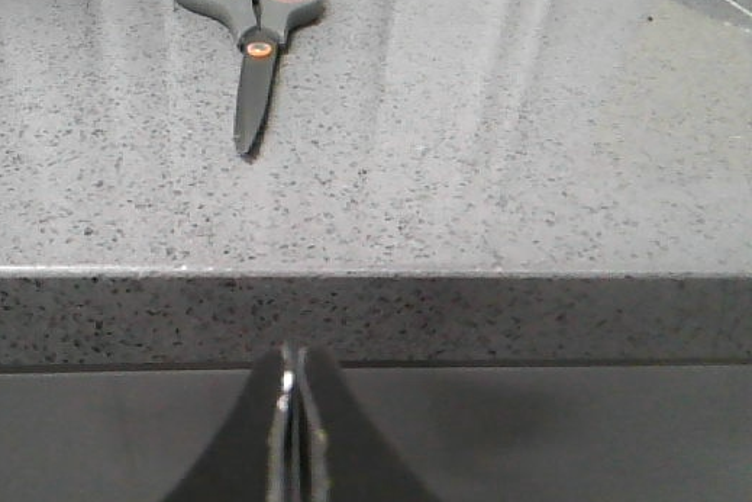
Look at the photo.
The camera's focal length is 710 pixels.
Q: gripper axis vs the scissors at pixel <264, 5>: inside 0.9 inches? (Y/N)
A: N
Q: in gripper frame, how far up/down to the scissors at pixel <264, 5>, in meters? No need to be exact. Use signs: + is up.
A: 0.04
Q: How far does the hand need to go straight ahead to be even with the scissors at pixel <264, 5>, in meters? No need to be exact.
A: 0.28
